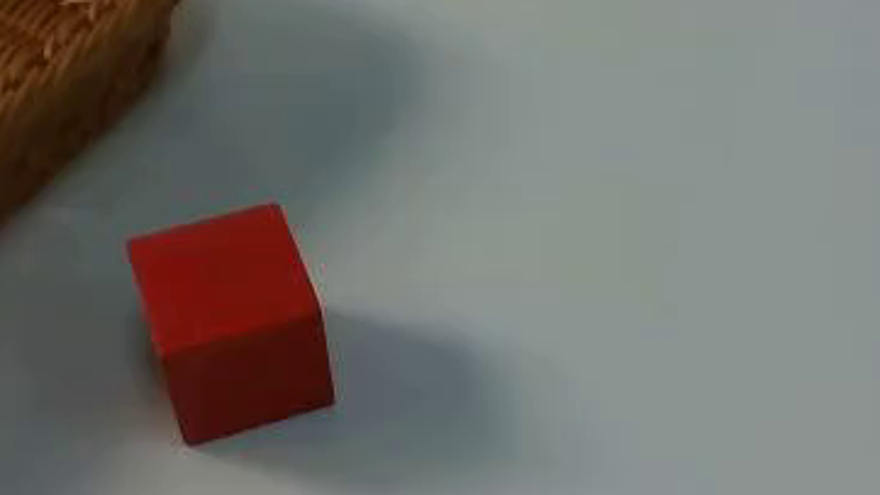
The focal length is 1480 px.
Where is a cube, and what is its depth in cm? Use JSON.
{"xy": [230, 301], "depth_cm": 43.0}
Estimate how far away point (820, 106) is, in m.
0.564
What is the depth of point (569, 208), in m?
0.529
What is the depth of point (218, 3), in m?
0.607
